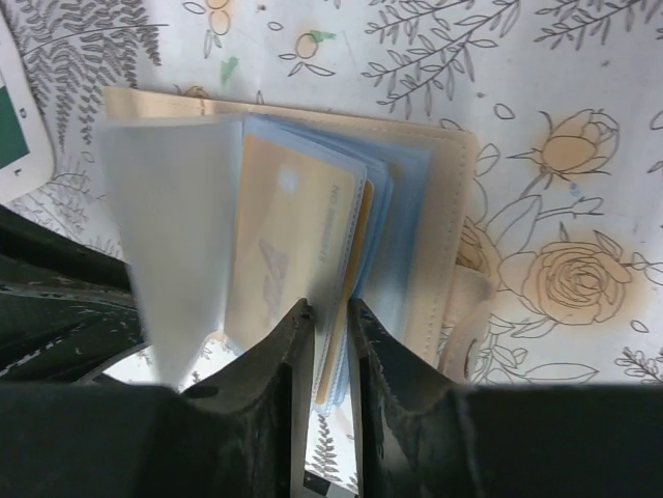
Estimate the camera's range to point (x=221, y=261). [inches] It's about 7.1 in away.
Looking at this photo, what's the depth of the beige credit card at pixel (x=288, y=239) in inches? Estimated at 6.5 in.
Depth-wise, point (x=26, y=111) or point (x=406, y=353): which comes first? Looks like point (x=406, y=353).
